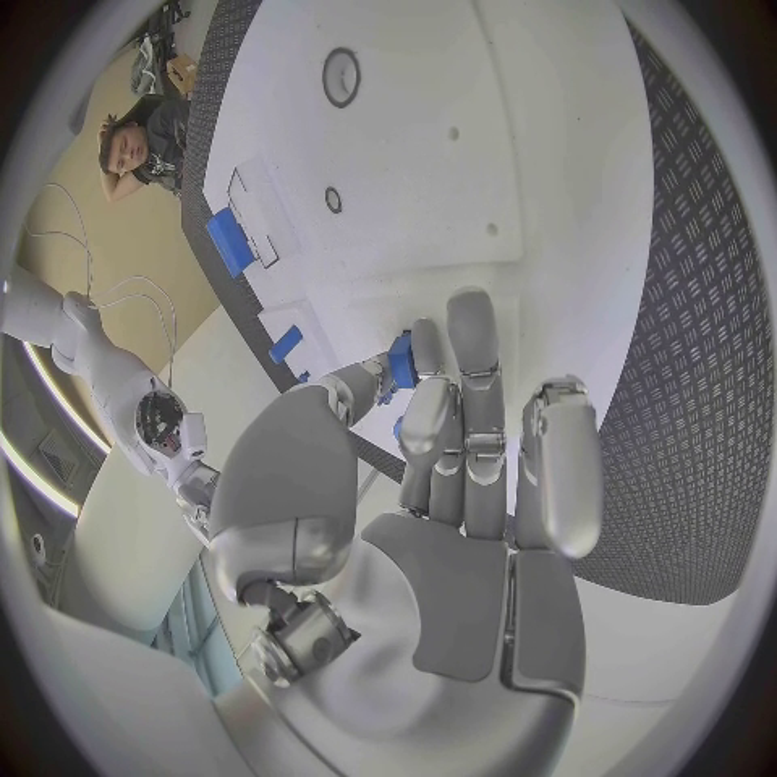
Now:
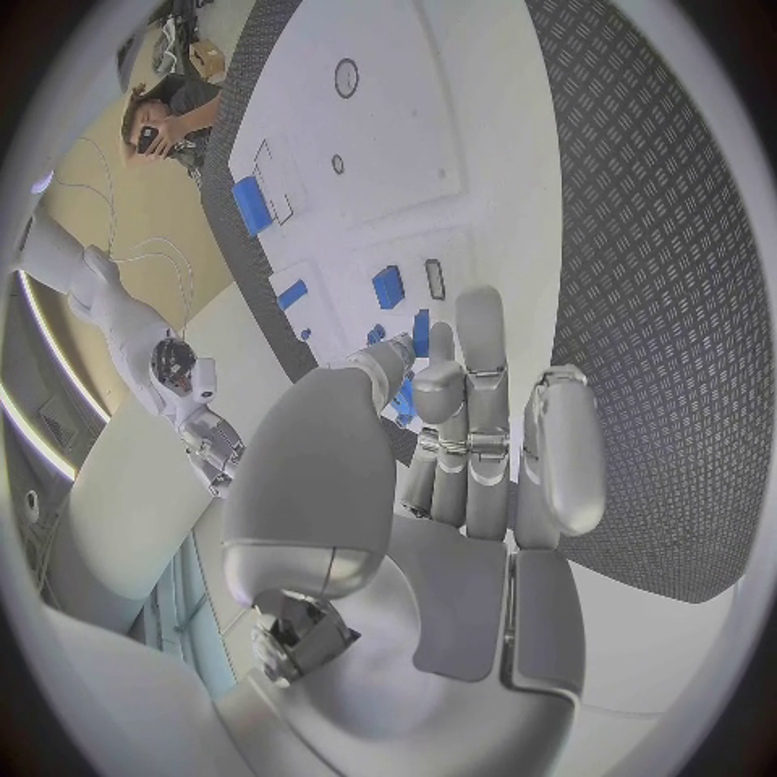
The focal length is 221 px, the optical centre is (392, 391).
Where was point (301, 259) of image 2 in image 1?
[294, 303]
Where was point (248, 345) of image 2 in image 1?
[244, 366]
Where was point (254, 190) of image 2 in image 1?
[232, 224]
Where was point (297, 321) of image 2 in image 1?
[294, 365]
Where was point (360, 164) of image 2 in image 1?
[365, 200]
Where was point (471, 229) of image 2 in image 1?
[524, 302]
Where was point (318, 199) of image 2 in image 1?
[309, 240]
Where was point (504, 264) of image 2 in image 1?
[560, 347]
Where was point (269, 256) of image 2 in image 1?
[257, 293]
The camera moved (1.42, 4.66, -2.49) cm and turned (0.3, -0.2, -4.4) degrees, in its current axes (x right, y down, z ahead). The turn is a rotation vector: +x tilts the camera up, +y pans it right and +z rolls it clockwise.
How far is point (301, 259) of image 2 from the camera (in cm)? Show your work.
Same point in image 1: (294, 303)
Lens distortion: too large to triangulate
Depth by eye ≈ 22.9 cm
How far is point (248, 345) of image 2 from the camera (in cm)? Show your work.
Same point in image 1: (244, 366)
Lens distortion: too large to triangulate
Depth by eye ≈ 119.9 cm
